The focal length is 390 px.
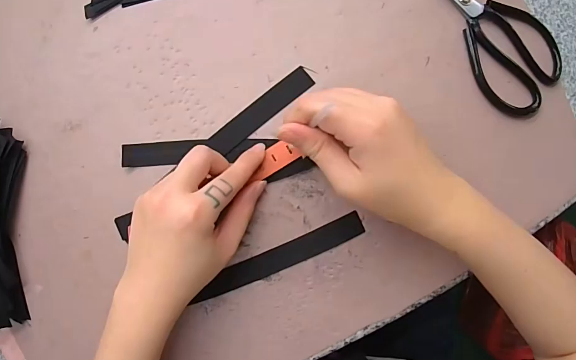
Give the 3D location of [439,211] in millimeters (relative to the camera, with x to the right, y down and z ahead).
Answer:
(102, 20, 243)

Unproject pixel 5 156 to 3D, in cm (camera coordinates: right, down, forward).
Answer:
(-27.8, -2.7, 30.2)

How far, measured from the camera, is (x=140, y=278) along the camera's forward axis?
256mm

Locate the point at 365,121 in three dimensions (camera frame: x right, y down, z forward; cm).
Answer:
(4.7, -3.6, 22.9)

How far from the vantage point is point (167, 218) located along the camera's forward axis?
0.815 ft

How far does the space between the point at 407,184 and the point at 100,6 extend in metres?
0.33

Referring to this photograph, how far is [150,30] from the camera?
1.065 ft

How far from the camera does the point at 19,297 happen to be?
321mm

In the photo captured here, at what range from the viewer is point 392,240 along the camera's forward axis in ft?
1.06

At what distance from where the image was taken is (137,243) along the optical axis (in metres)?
0.26

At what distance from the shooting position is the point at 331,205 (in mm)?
321

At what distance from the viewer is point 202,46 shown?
12.79 inches

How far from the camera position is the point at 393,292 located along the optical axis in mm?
326
